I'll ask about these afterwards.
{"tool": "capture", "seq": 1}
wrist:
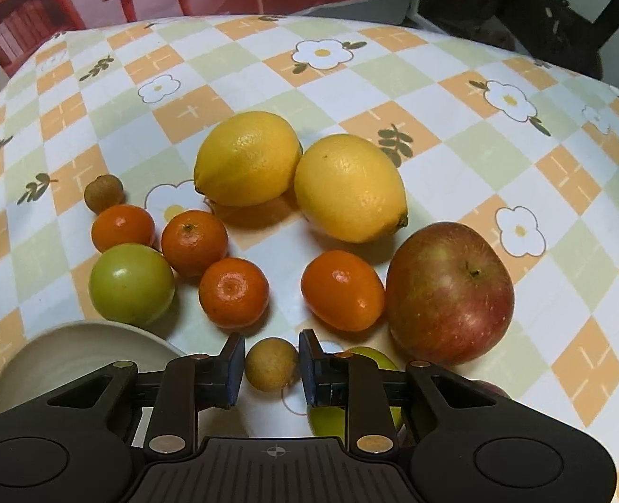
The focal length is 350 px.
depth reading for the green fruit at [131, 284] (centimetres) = 16
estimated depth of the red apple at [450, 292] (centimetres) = 14
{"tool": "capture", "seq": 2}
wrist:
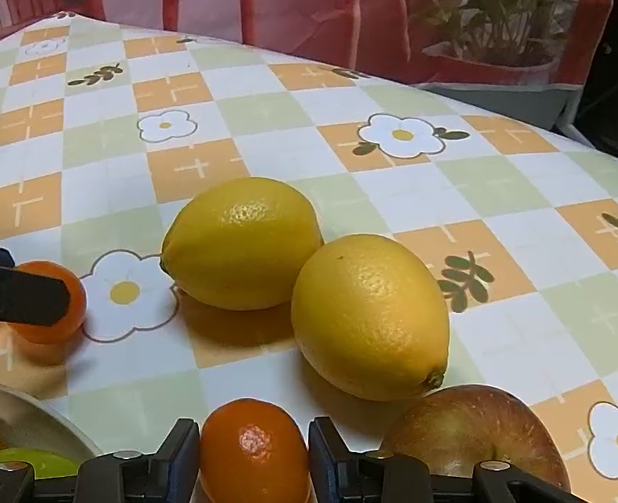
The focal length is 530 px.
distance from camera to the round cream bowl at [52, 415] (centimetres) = 16
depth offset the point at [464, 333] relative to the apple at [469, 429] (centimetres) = 10
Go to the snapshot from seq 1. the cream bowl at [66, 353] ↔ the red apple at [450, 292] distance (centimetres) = 21
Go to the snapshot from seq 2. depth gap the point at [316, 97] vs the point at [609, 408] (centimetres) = 18
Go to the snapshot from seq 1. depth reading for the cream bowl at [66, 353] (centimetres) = 17
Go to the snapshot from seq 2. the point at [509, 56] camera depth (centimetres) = 101
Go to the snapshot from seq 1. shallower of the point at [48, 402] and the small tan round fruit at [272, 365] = point at [48, 402]
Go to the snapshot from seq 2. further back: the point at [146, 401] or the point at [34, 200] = point at [34, 200]
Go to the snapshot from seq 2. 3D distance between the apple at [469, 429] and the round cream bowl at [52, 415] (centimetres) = 13
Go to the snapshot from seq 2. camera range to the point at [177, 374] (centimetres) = 21
